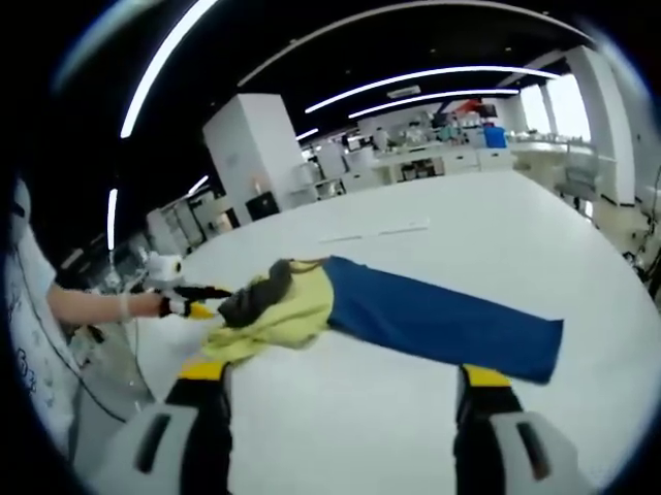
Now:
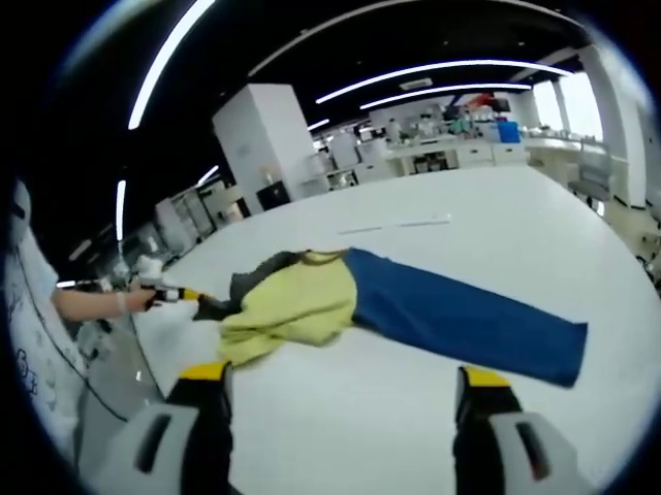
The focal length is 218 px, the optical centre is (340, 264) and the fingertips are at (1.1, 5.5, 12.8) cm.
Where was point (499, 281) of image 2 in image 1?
[475, 283]
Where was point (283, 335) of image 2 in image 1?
[265, 339]
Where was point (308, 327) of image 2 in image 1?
[287, 331]
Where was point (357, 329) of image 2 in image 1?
[332, 332]
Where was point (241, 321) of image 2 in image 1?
[226, 326]
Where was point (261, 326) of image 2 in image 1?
[245, 330]
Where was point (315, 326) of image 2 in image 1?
[294, 330]
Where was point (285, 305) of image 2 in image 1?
[267, 311]
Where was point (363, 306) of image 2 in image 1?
[338, 311]
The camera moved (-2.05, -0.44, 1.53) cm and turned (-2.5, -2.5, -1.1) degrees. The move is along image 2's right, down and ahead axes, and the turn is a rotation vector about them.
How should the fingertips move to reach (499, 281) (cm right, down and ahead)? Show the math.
Same point in image 1: (475, 283)
Lens distortion: too large to triangulate
Estimated depth ≈ 24.2 cm
Right of the camera ≈ 21.9 cm
Down from the camera ≈ 2.2 cm
From the fingertips = (right, down, depth) − fingertips = (21.9, 2.2, 24.2) − (1.1, 5.5, 12.8) = (20.8, -3.3, 11.4) cm
Between the fingers? no
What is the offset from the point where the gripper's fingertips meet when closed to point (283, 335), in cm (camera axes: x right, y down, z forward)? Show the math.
Same point in image 1: (265, 339)
Lens distortion: small
Corrected for the turn = (265, 339) rotated by (2.5, 2.5, 1.1) degrees = (275, 326)
Parallax in y = 326 − 335 = -9 px, too small to triangulate
Estimated depth ≈ 30.9 cm
Right of the camera ≈ -8.6 cm
Down from the camera ≈ 10.7 cm
From the fingertips = (right, down, depth) − fingertips = (-8.6, 10.7, 30.9) − (1.1, 5.5, 12.8) = (-9.7, 5.2, 18.1) cm
Between the fingers? no
